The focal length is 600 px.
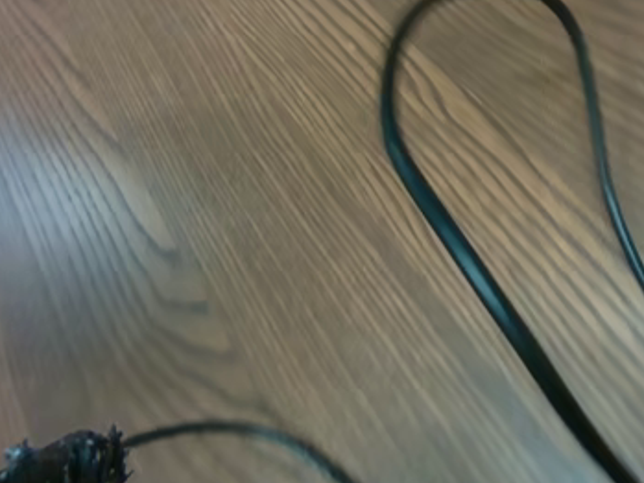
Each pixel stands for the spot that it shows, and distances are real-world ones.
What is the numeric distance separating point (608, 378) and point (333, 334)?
0.387 ft

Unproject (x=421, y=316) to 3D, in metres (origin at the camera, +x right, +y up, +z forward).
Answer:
(0.043, -0.032, 0.251)

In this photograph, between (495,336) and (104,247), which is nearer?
(495,336)

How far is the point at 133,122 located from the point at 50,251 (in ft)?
0.29

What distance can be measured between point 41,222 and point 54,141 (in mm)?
56

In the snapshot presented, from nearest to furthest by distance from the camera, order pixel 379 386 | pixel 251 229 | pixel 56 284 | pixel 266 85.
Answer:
pixel 379 386
pixel 251 229
pixel 266 85
pixel 56 284

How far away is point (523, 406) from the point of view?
0.720 ft

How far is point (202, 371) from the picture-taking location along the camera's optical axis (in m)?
0.30

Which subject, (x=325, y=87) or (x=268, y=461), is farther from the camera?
(x=325, y=87)

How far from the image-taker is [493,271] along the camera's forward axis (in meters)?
0.24

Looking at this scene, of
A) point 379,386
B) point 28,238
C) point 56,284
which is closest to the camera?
point 379,386

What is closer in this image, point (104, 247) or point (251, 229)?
point (251, 229)

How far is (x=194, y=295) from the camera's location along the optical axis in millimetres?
315

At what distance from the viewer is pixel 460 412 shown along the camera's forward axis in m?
0.23

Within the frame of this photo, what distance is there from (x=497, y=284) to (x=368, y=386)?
2.73 inches

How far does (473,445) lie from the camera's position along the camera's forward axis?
224 millimetres

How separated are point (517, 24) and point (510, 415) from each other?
18.0 cm

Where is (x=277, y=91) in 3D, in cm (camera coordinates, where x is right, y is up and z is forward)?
(-2.3, 8.2, 33.4)

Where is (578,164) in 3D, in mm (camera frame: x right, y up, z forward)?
(107, 32, 238)

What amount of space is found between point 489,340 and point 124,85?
285 millimetres

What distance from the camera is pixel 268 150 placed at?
32.3 cm

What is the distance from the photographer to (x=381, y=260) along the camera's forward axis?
27.0 centimetres

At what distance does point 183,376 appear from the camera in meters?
0.30
